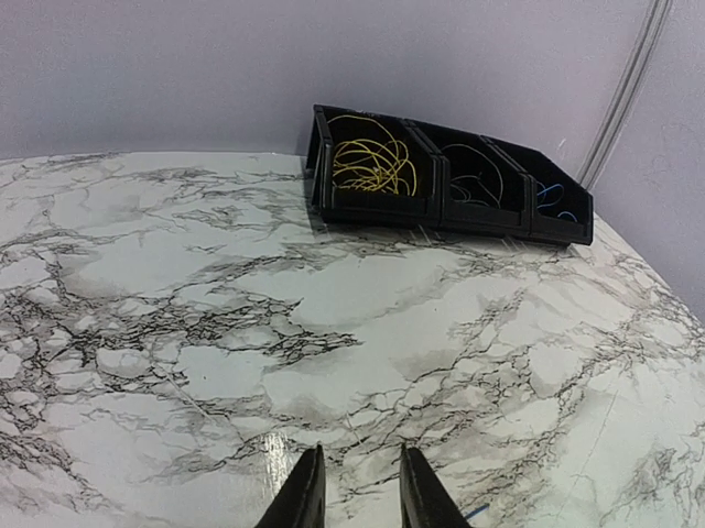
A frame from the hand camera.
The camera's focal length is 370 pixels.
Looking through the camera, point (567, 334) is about 31.7 centimetres away.
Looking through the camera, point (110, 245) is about 27.7 centimetres away.
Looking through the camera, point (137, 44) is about 34.9 centimetres away.
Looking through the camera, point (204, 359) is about 22.0 centimetres away.
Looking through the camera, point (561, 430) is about 23.0 centimetres away.
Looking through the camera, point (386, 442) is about 20.5 centimetres away.
